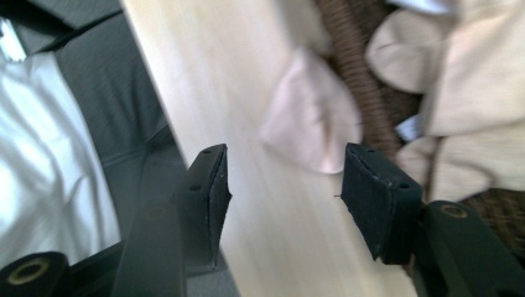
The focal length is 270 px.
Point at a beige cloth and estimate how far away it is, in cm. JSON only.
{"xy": [311, 125], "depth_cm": 25.1}
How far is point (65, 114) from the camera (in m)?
0.359
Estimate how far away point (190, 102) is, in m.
0.271
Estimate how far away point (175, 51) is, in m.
0.266
